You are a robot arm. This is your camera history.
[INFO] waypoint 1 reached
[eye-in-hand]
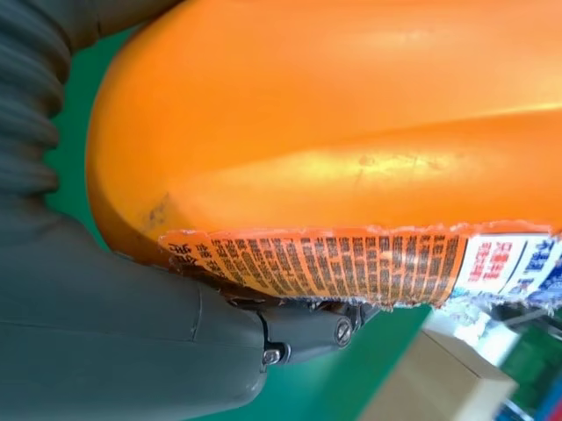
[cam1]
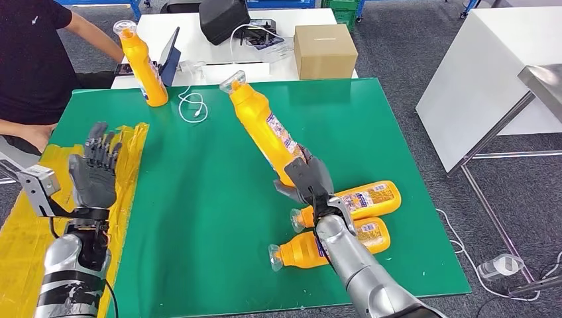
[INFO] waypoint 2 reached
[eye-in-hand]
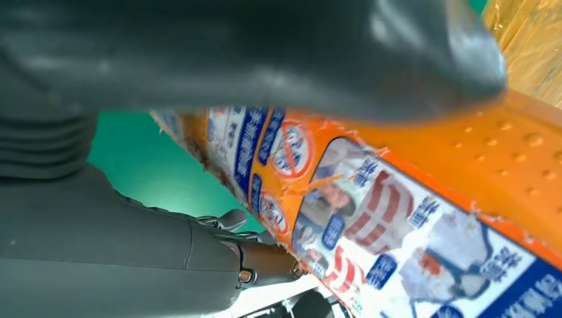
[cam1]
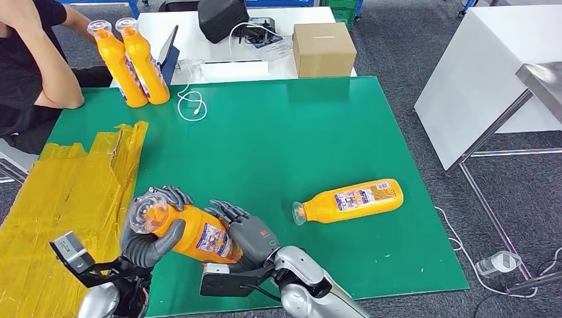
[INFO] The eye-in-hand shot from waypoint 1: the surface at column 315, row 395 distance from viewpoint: 47.4 cm
